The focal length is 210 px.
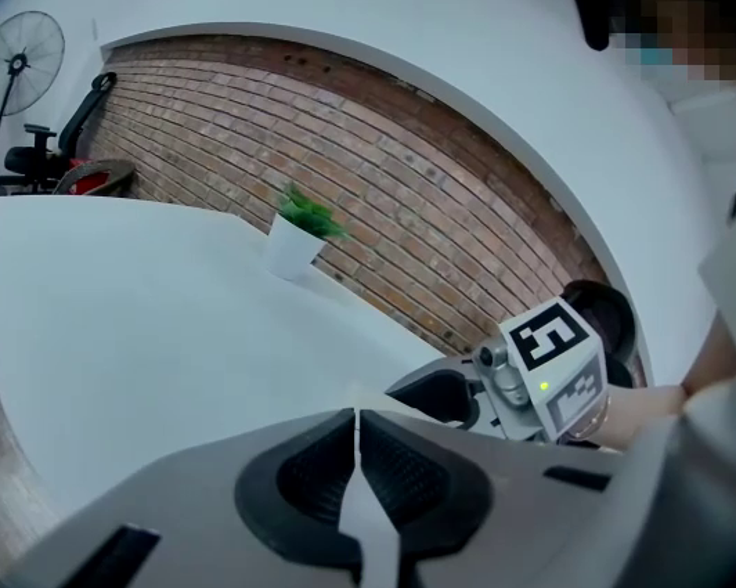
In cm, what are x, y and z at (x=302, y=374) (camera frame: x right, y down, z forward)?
(-6.6, 8.1, 19.5)

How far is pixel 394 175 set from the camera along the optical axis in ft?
2.15

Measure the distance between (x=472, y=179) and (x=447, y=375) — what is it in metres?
0.71

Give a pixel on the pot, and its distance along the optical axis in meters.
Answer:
[291, 248], 0.347 meters

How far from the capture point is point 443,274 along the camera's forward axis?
0.72 metres

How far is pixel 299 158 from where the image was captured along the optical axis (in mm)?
650

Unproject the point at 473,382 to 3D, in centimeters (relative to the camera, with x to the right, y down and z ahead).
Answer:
(10.4, 8.5, 18.2)

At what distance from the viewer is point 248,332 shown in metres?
0.20

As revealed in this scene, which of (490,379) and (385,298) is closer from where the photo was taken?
(490,379)

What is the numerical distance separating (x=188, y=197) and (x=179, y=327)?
0.92 metres

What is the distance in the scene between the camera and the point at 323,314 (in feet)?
1.14

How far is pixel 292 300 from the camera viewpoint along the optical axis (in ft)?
1.06

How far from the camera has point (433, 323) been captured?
0.76 meters

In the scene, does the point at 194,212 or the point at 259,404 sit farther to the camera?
the point at 194,212

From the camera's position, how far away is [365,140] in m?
0.63

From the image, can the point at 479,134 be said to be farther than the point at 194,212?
Yes

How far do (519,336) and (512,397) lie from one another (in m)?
0.05

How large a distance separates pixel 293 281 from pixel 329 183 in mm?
444
